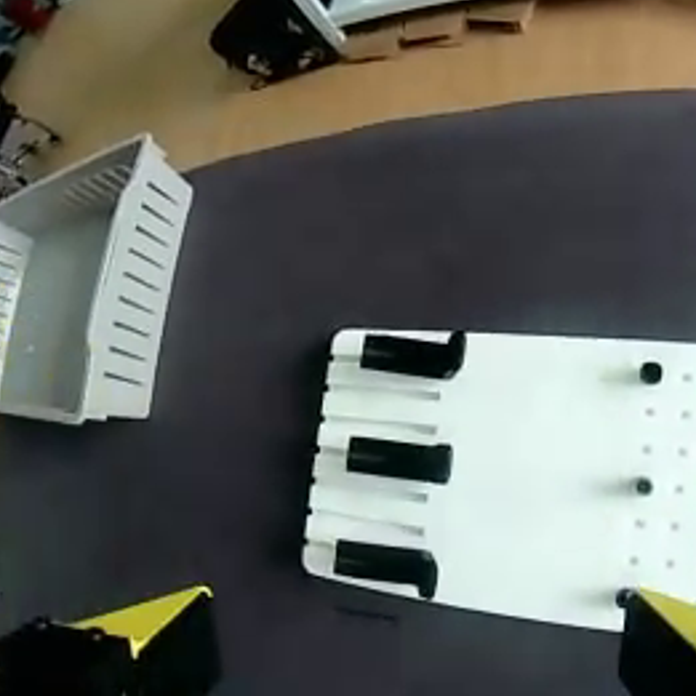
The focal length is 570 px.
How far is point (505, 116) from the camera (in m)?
0.36
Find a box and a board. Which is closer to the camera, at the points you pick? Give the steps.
Box: at (100, 292), depth ≈ 35.9 cm
Board: at (550, 505), depth ≈ 30.1 cm
Depths: 30.1 < 35.9
Answer: board
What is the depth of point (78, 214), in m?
0.51
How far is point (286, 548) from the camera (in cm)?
36.1
